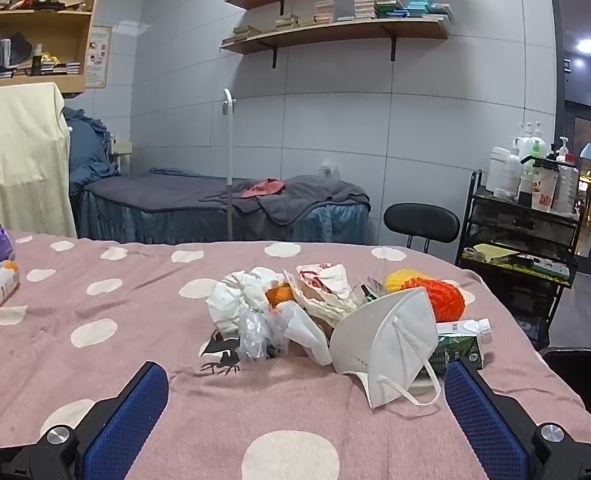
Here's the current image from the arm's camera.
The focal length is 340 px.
From where the camera stands, is the stool at [422, 221] or the white face mask at [386, 338] closer?
The white face mask.
From where the camera stands, is the green drink carton at [461, 341] or pixel [210, 284] closer?
The green drink carton at [461, 341].
From where the camera stands, is the black bin at [581, 377] or pixel [445, 414] closer?
Pixel [445, 414].
From where the camera stands, is pixel [496, 344] or pixel [146, 132] closer?
Pixel [496, 344].
